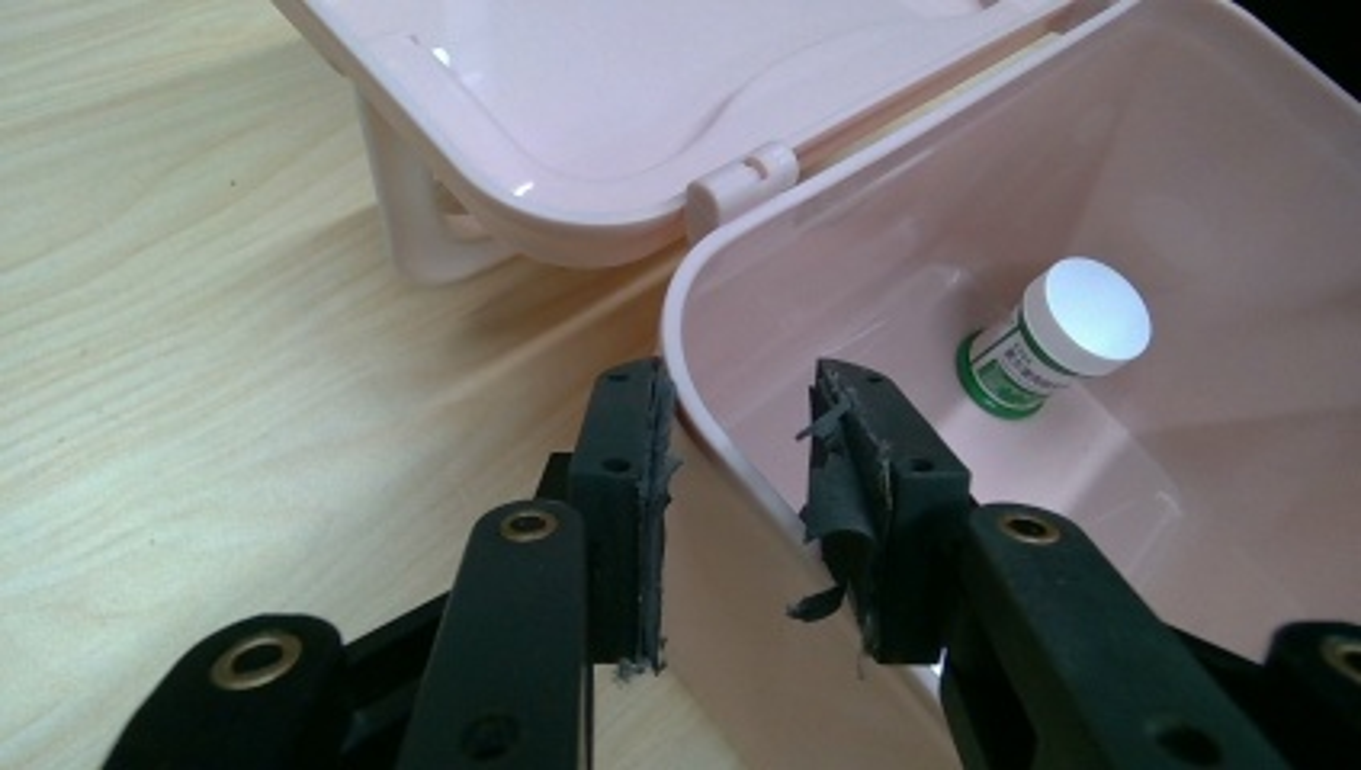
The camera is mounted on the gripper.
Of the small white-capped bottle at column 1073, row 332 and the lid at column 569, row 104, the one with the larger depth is the small white-capped bottle.
